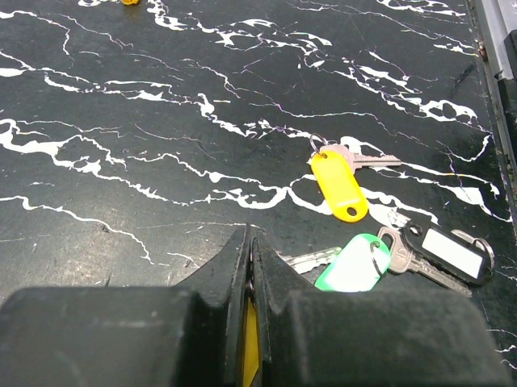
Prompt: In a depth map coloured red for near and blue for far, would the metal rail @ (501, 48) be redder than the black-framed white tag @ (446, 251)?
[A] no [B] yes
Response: [A] no

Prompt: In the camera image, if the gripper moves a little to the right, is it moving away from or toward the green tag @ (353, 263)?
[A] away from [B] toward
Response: [B] toward

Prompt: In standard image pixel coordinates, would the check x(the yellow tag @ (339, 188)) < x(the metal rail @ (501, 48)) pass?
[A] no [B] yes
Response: [B] yes

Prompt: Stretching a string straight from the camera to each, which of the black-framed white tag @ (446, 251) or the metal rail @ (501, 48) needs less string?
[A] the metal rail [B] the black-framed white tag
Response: [B] the black-framed white tag

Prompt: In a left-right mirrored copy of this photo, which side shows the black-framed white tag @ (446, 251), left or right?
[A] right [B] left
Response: [B] left

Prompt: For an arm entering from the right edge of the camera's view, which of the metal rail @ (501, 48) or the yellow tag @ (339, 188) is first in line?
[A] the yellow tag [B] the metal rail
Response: [B] the metal rail

